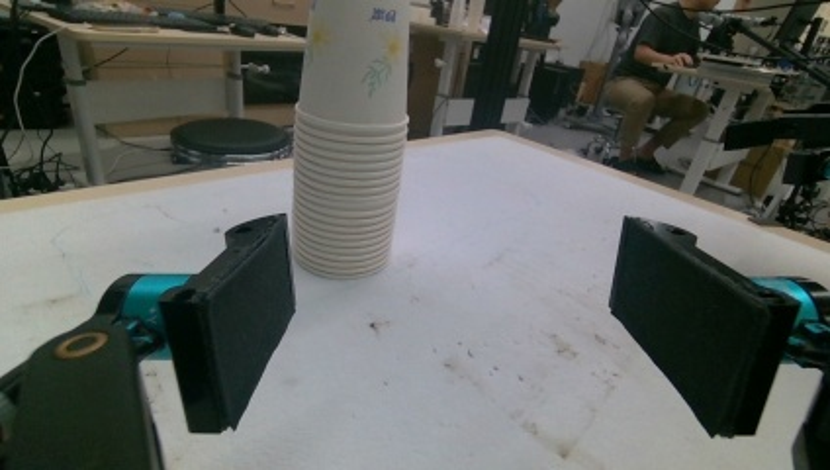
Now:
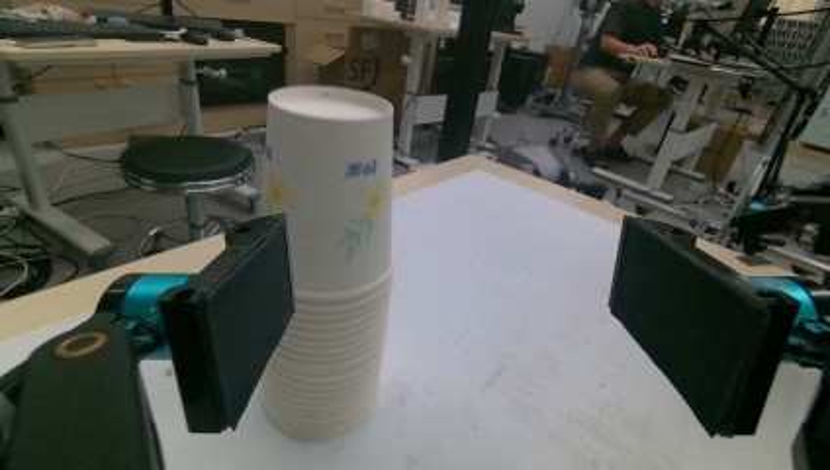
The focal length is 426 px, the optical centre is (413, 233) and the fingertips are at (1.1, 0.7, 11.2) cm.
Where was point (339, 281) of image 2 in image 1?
[363, 114]
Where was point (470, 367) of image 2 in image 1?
[474, 253]
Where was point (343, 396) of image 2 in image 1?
[360, 235]
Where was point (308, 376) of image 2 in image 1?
[331, 209]
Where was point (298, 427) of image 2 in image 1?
[316, 262]
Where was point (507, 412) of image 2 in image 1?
[504, 281]
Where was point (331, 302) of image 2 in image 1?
[354, 134]
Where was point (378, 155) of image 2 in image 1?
[397, 9]
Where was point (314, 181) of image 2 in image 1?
[346, 21]
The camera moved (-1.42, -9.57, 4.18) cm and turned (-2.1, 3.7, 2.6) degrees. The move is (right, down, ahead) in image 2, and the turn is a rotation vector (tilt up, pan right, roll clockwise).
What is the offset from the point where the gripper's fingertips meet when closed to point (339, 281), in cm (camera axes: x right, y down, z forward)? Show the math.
Same point in image 1: (363, 114)
Lens distortion: small
Corrected for the turn = (363, 114) rotated by (2.1, -3.7, -2.6) degrees = (328, 99)
Shift in y = 99 − 281 = -182 px
Pixels from centre = 99 − 233 = -134 px
Depth = (focal length × move down − pixels from centre × move ahead) ÷ shift = (426 × (-9.57) − (-134) × 4.18) ÷ (-182) = (-4076.82 − (-560.12)) ÷ (-182) = -3516.7 ÷ (-182) = 19.3 cm
Right of the camera = (x − centre x) × depth ÷ focal length = (339 − 413) × 19.3 ÷ 426 = -3.4 cm
Down from the camera = (y − centre y) × depth ÷ focal length = (281 − 233) × 19.3 ÷ 426 = 2.2 cm
Offset = (right, down, depth) − fingertips = (-3.4, 2.2, 19.3) − (1.1, 0.7, 11.2) = (-4.5, 1.5, 8.1) cm
If I closed now, would that point be between the fingertips? no
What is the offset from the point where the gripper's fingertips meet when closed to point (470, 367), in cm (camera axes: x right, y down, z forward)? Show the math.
Same point in image 1: (474, 253)
Lens distortion: small
Corrected for the turn = (474, 253) rotated by (2.1, -3.7, -2.6) degrees = (447, 235)
Shift in y = 235 − 367 = -132 px
Pixels from centre = 235 − 233 = 2 px
Depth = (focal length × move down − pixels from centre × move ahead) ÷ shift = (426 × (-9.57) − 2 × 4.18) ÷ (-132) = (-4076.82 − 8.36) ÷ (-132) = -4085.18 ÷ (-132) = 30.9 cm
Right of the camera = (x − centre x) × depth ÷ focal length = (470 − 413) × 30.9 ÷ 426 = 4.1 cm
Down from the camera = (y − centre y) × depth ÷ focal length = (367 − 233) × 30.9 ÷ 426 = 9.7 cm
Offset = (right, down, depth) − fingertips = (4.1, 9.7, 30.9) − (1.1, 0.7, 11.2) = (3.0, 9.0, 19.7) cm
If I closed now, would that point be between the fingertips? no
